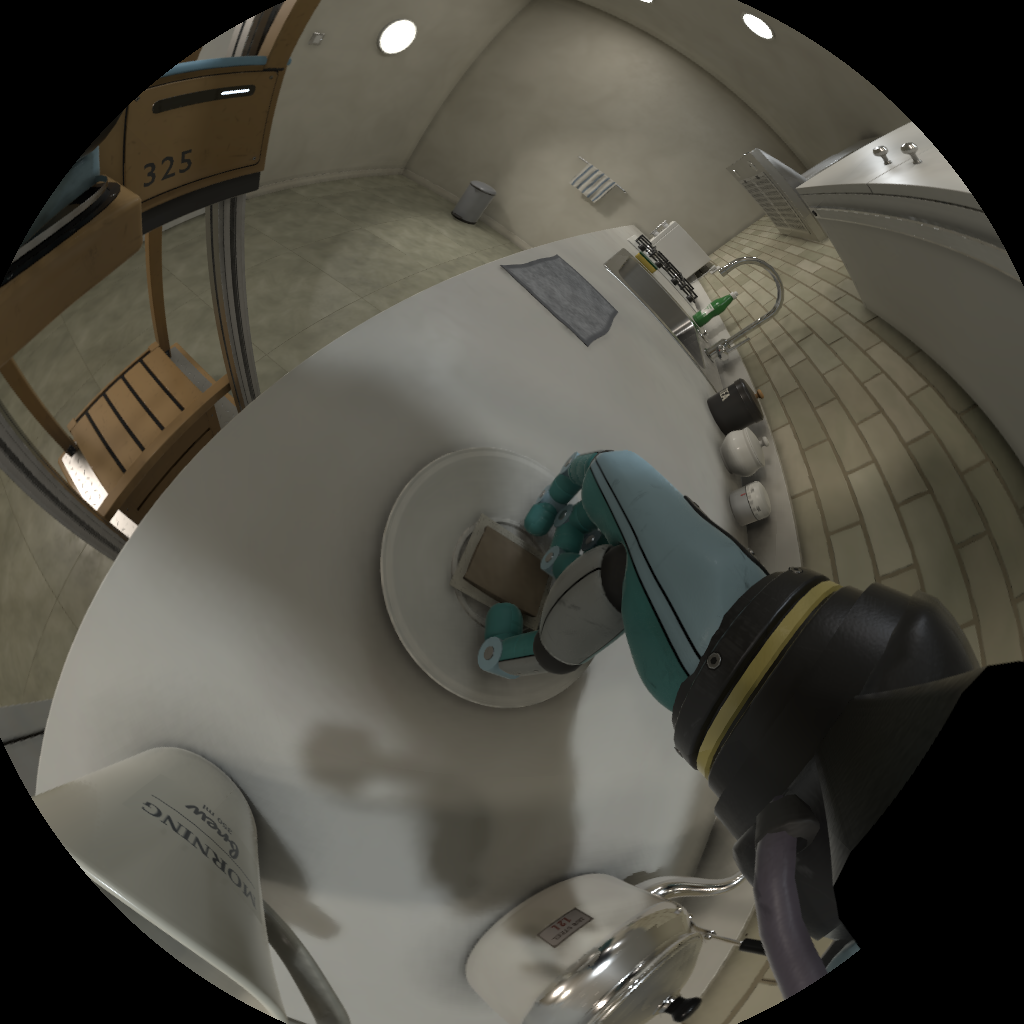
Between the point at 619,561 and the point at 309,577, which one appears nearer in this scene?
the point at 619,561

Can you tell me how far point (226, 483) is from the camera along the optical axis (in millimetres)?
125

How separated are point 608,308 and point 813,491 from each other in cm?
47.7

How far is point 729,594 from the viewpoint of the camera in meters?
0.06

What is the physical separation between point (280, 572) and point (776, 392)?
96.6 cm

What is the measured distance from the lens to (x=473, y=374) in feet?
0.80

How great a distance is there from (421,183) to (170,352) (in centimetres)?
307.7

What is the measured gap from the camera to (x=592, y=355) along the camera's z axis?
0.37 metres

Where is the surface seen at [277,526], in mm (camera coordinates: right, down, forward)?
(-113, 7, 136)

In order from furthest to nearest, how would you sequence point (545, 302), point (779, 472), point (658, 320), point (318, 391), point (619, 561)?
point (658, 320) → point (779, 472) → point (545, 302) → point (318, 391) → point (619, 561)

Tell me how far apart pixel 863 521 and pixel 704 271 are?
237.3 cm

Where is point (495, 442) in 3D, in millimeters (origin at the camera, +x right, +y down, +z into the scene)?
(-11, -48, 231)

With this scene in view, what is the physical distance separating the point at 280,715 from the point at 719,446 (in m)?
0.70

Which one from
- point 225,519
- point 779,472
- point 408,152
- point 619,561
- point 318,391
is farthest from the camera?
point 408,152

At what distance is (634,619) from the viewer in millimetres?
80

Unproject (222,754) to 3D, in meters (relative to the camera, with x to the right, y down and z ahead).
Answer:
(-0.129, 0.108, 0.081)

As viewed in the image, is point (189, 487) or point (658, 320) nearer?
point (189, 487)

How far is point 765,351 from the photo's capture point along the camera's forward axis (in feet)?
2.39

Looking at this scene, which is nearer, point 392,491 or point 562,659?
point 562,659

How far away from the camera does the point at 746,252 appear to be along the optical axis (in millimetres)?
1259

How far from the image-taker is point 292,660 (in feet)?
0.39

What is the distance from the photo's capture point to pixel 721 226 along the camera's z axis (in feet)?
5.29

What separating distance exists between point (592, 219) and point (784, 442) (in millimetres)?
2742
